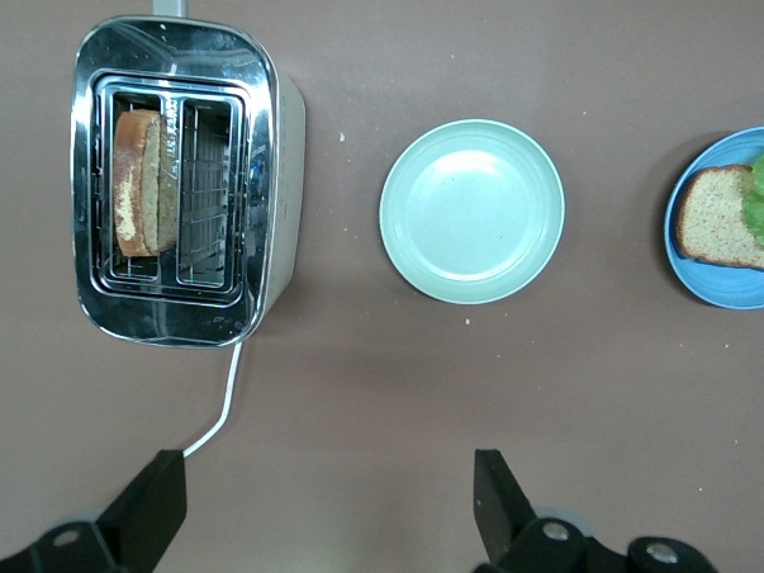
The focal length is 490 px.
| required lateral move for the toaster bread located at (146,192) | Left |
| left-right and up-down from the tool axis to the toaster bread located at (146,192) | Left 5.5 in / up 4.1 in |
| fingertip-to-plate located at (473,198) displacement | Right 5.2 in / up 4.4 in / forward 15.3 in |
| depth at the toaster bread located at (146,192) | 13.3 in |
